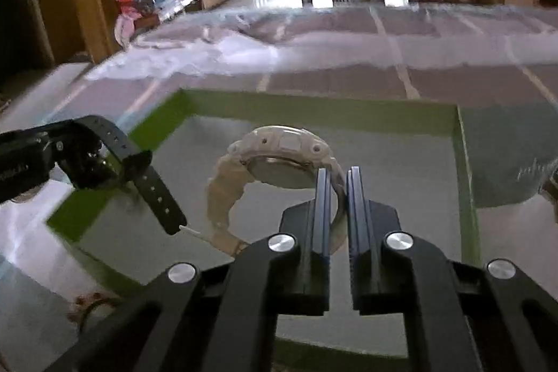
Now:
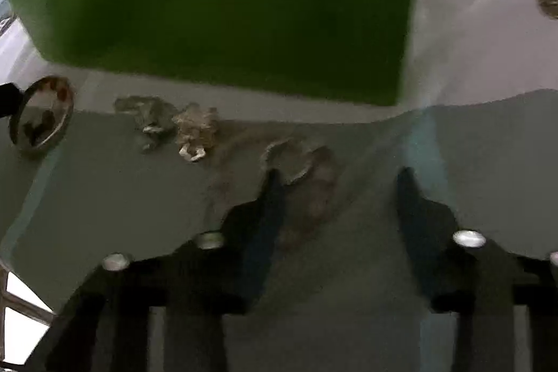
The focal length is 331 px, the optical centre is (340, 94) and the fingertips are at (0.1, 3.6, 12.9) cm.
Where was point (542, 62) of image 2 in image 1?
[557, 284]
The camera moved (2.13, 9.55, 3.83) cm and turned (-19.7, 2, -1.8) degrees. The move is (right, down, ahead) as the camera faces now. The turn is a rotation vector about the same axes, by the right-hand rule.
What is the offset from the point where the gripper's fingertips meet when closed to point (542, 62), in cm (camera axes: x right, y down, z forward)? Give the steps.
Same point in image 1: (557, 284)
Lens distortion: too large to triangulate
Estimated depth ≈ 17.8 cm
Right of the camera ≈ 12.6 cm
Down from the camera ≈ -2.0 cm
Offset = (right, down, depth) - fingertips = (12.6, -2.0, 17.8) - (0.1, 3.6, 12.9) = (12.5, -5.6, 4.9) cm
Is that point where the fingertips would close? no
